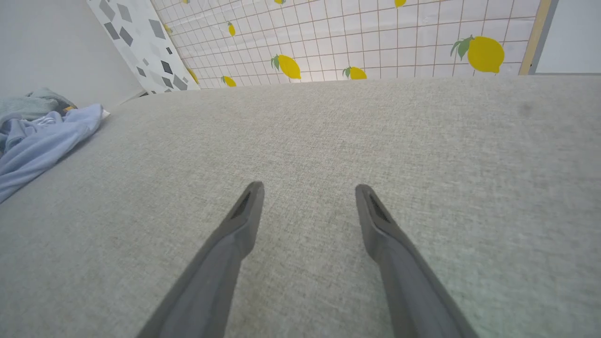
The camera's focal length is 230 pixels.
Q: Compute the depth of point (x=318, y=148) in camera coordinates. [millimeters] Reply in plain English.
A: Along the camera's viewing axis, point (x=318, y=148) is 171 mm out.
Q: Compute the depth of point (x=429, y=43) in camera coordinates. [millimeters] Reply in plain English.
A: Along the camera's viewing axis, point (x=429, y=43) is 608 mm out.
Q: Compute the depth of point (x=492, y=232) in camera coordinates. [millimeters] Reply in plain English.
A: Along the camera's viewing axis, point (x=492, y=232) is 101 mm out.
